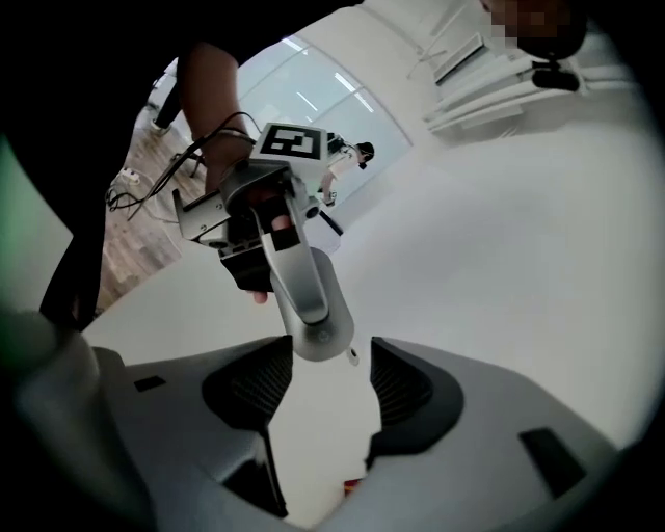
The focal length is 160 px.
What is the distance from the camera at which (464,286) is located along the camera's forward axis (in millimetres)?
430

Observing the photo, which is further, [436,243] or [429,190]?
[429,190]

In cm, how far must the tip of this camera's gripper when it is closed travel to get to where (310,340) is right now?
2.2

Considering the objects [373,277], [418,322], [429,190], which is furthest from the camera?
[429,190]

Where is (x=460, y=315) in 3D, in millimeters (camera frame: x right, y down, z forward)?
(380, 159, 380)

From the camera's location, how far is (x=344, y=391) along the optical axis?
1.093ft

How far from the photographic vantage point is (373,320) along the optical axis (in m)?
0.637

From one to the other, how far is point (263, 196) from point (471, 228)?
0.810 meters

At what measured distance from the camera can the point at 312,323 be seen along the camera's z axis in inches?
4.73

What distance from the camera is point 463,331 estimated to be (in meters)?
0.341

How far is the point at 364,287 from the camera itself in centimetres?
86.5

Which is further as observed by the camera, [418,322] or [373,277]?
[373,277]

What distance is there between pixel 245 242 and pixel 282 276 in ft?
0.189

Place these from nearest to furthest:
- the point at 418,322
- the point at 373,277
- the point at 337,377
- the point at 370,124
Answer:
the point at 337,377 < the point at 418,322 < the point at 373,277 < the point at 370,124

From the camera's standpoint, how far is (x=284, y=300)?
12.2cm

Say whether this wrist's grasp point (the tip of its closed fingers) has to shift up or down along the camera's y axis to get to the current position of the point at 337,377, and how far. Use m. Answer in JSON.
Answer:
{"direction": "down", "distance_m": 0.246}

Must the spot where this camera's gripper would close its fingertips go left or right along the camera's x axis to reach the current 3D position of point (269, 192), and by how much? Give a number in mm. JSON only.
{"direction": "left", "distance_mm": 42}

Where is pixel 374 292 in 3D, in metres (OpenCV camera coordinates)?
(0.206, 0.152, 0.766)

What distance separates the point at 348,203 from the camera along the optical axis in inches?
82.82

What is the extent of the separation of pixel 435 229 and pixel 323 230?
113.2cm

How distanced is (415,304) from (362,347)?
26.1cm

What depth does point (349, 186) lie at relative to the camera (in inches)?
80.05

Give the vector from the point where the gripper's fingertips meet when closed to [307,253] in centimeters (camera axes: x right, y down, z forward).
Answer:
(-1.2, -6.0, 0.1)

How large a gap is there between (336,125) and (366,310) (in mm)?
2300

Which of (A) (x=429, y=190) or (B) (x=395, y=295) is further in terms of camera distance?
(A) (x=429, y=190)

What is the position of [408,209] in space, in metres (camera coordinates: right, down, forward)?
(0.607, -0.428, 1.160)

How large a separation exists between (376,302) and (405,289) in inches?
5.87
